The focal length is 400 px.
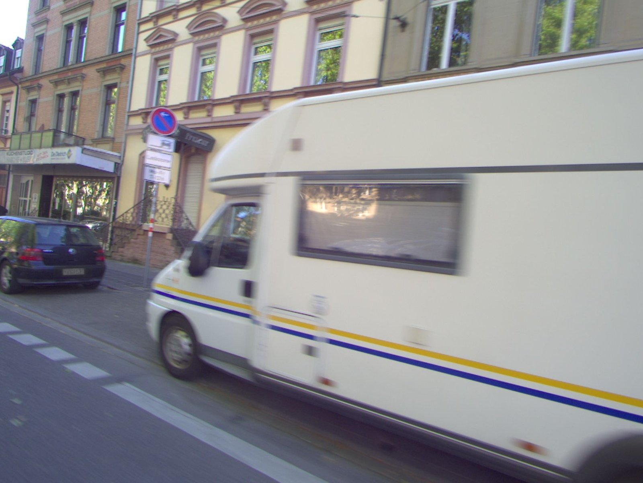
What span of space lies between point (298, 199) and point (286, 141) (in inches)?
19.6

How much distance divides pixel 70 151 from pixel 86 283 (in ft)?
29.7

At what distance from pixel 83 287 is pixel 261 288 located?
6.94 m

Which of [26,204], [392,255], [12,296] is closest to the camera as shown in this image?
[392,255]

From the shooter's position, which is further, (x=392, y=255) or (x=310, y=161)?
(x=310, y=161)

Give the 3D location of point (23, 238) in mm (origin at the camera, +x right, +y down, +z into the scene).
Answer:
(-5478, -61, 7062)

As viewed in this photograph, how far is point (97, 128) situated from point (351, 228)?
17.7 meters

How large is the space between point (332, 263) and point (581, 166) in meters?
1.68

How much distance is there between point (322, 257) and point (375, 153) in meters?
0.84

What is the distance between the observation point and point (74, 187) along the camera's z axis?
21.0 meters

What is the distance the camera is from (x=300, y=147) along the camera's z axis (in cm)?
320

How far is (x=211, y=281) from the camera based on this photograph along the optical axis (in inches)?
155

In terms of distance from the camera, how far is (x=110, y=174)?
16.1m

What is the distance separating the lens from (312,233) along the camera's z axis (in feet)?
10.5

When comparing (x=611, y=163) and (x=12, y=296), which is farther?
(x=12, y=296)

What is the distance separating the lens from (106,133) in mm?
17207

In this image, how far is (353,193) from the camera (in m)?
3.06

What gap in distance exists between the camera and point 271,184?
3.40m

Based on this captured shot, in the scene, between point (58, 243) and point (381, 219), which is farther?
point (58, 243)

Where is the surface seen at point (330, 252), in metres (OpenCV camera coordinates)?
(0.07, 0.09, 3.07)

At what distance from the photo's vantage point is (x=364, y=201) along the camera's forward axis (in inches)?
118

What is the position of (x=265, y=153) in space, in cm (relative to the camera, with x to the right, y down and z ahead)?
(-49, -74, 346)

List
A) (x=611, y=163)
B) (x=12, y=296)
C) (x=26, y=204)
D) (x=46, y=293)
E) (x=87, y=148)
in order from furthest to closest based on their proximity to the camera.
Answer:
1. (x=26, y=204)
2. (x=87, y=148)
3. (x=46, y=293)
4. (x=12, y=296)
5. (x=611, y=163)
